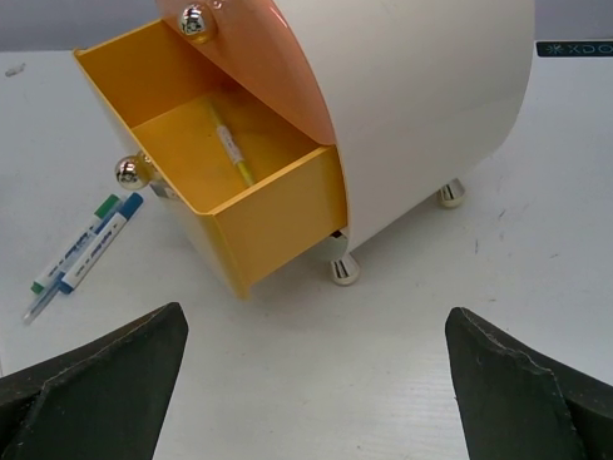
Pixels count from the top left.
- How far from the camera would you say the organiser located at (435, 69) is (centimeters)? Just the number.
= 28.3
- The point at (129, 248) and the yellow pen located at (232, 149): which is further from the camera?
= point at (129, 248)
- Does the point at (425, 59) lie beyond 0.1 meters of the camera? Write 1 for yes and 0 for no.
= 1
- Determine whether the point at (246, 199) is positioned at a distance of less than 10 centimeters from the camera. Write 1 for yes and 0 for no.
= 0
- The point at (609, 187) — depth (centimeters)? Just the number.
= 43.6
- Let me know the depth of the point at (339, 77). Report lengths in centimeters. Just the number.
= 25.4
